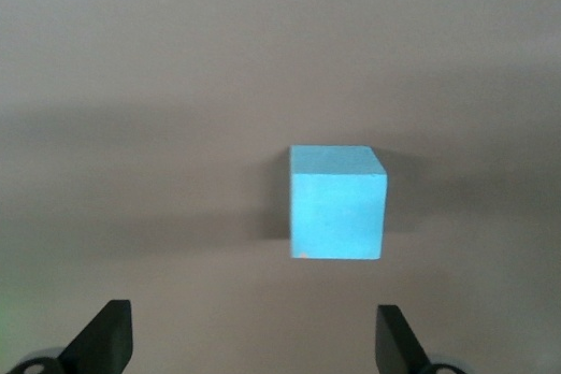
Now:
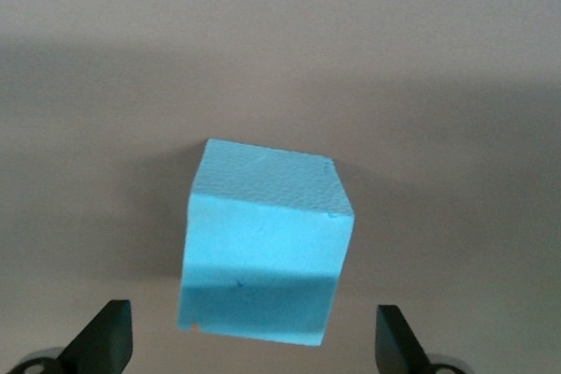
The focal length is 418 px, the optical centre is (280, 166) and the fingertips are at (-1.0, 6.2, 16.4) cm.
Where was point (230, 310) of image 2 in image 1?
[322, 242]
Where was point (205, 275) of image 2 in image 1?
[305, 222]
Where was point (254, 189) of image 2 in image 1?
[326, 168]
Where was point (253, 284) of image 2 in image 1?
[332, 224]
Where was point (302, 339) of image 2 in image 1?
[368, 255]
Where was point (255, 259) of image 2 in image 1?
[332, 208]
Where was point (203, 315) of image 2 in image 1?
[307, 248]
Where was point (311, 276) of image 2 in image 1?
[365, 214]
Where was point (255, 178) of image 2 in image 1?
[325, 163]
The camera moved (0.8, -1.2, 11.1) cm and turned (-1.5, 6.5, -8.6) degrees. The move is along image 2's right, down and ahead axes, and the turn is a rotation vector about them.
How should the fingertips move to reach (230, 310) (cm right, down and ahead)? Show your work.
In image 1: (322, 242)
Lens distortion: small
With the camera's turn undone = (322, 242) rotated by (1.5, -6.5, 8.6) degrees = (264, 232)
Shift in y = 232 − 310 = -78 px
Pixels from centre = 232 − 166 = 66 px
Depth = (focal length × move down − pixels from centre × move ahead) ÷ shift = (418 × (-1.2) − 66 × 11.1) ÷ (-78) = (-501.6 − 732.6) ÷ (-78) = -1234.2 ÷ (-78) = 15.8 cm
Right of the camera = (x − centre x) × depth ÷ focal length = (230 − 280) × 15.8 ÷ 418 = -1.9 cm
Down from the camera = (y − centre y) × depth ÷ focal length = (310 − 166) × 15.8 ÷ 418 = 5.4 cm
Offset = (right, down, depth) − fingertips = (-1.9, 5.4, 15.8) − (-1.0, 6.2, 16.4) = (-0.9, -0.8, -0.6) cm
Would the fingertips close on that exact spot? yes
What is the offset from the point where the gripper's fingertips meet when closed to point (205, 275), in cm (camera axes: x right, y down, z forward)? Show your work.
In image 1: (305, 222)
Lens distortion: small
With the camera's turn undone = (305, 222) rotated by (1.5, -6.5, 8.6) degrees = (250, 211)
Shift in y = 211 − 275 = -64 px
Pixels from centre = 211 − 166 = 45 px
Depth = (focal length × move down − pixels from centre × move ahead) ÷ shift = (418 × (-1.2) − 45 × 11.1) ÷ (-64) = (-501.6 − 499.5) ÷ (-64) = -1001.1 ÷ (-64) = 15.6 cm
Right of the camera = (x − centre x) × depth ÷ focal length = (205 − 280) × 15.6 ÷ 418 = -2.8 cm
Down from the camera = (y − centre y) × depth ÷ focal length = (275 − 166) × 15.6 ÷ 418 = 4.1 cm
Offset = (right, down, depth) − fingertips = (-2.8, 4.1, 15.6) − (-1.0, 6.2, 16.4) = (-1.8, -2.1, -0.8) cm
Would the fingertips close on that exact spot? no
